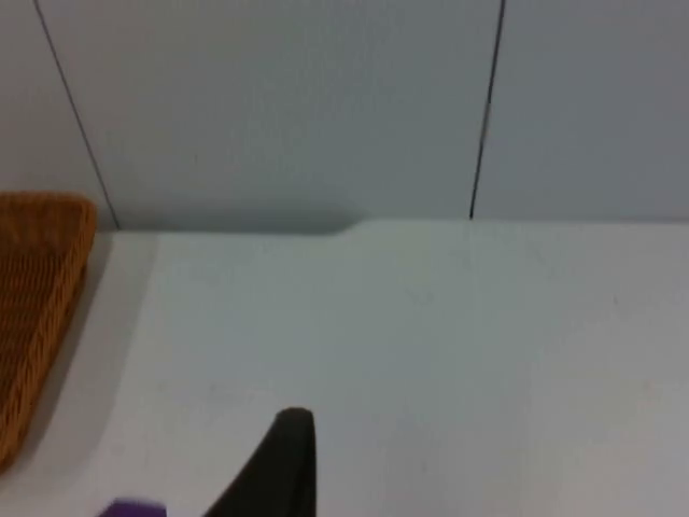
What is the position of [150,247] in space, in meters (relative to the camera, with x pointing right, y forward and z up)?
(-0.207, 0.706, 0.032)

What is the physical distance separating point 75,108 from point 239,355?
29.3 cm

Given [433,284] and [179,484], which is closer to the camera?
[179,484]

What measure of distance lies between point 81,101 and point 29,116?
0.200ft

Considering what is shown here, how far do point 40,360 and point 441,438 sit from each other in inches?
12.98

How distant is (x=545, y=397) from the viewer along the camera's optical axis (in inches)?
22.06

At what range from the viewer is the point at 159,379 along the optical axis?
58.5 centimetres

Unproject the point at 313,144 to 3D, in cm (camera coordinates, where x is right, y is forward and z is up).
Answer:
(-2.9, 65.7, 13.3)

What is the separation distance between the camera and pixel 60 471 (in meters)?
0.527

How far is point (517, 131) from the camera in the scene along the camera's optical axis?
24.81 inches

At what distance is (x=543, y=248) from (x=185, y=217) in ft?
1.285

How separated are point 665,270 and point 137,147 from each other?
1.794 feet

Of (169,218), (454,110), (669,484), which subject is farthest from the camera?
(169,218)

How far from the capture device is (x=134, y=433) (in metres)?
0.548

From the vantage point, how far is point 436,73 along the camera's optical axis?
590mm

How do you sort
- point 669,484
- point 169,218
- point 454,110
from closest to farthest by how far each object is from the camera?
point 669,484 → point 454,110 → point 169,218

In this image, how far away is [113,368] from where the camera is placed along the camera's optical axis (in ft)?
1.952

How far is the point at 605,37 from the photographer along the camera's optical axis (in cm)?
55.5

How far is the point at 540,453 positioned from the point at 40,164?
571 mm

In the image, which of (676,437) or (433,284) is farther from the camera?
(433,284)

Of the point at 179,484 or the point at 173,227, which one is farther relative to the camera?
the point at 173,227

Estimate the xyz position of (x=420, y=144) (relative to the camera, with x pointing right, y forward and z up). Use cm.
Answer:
(7.6, 64.9, 13.1)

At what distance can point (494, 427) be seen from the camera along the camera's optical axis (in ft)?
1.779
